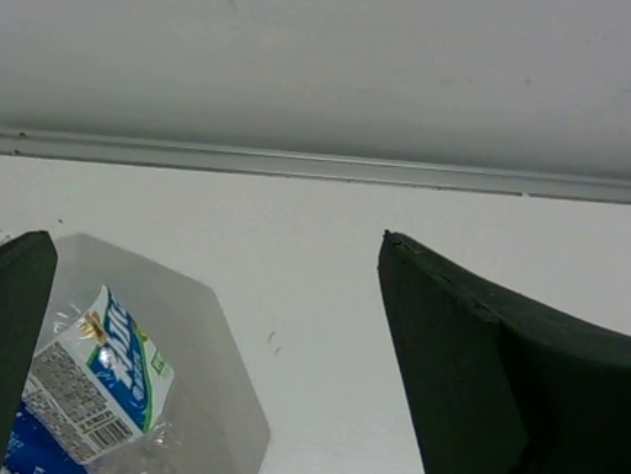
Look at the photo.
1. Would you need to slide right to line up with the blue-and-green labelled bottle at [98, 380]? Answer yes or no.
no
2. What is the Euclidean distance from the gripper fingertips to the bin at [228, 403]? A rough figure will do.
around 8 in
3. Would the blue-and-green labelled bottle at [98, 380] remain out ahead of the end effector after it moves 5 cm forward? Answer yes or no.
no
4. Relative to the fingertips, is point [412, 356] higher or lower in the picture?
lower
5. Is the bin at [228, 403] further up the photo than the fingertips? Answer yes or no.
no
